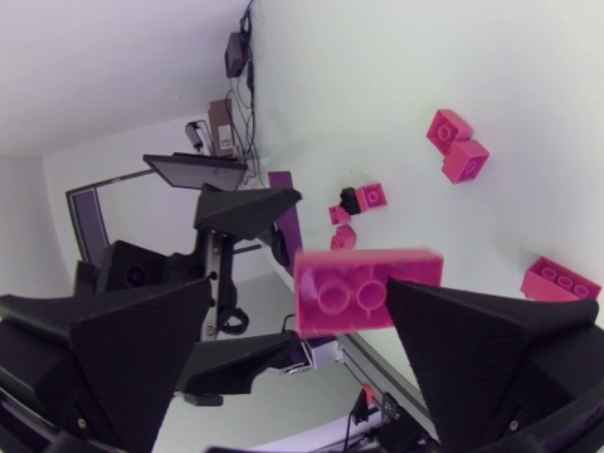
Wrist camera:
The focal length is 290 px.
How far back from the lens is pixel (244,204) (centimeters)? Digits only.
16.7
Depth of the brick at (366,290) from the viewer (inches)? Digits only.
4.5
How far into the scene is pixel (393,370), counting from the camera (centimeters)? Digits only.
42.6
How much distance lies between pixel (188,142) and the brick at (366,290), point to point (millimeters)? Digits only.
2884
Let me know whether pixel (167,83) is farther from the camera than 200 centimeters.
No
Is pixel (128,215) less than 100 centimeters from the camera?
No
